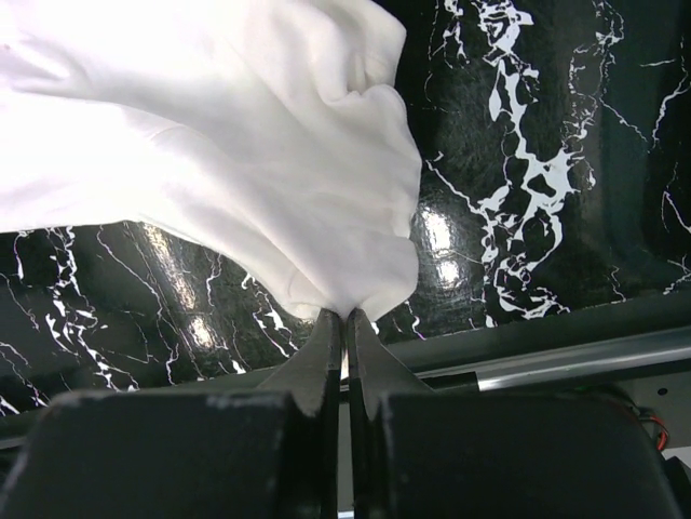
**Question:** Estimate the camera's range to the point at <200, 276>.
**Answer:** approximately 296 mm

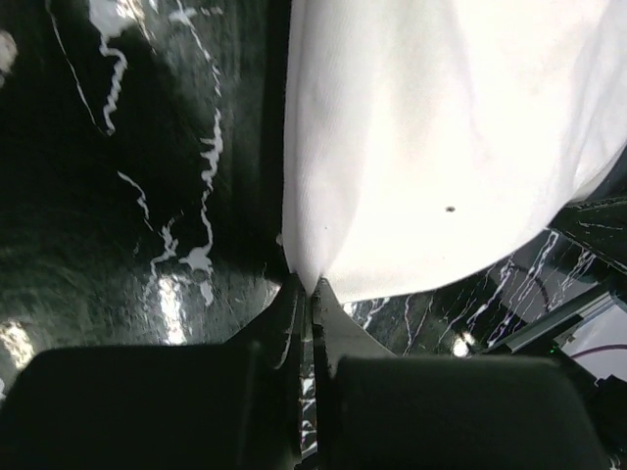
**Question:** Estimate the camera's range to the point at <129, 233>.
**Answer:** approximately 106 mm

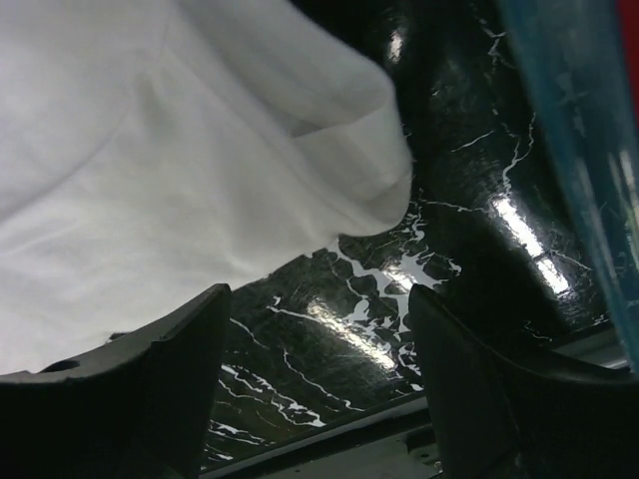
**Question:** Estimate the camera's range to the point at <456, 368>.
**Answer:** approximately 101 mm

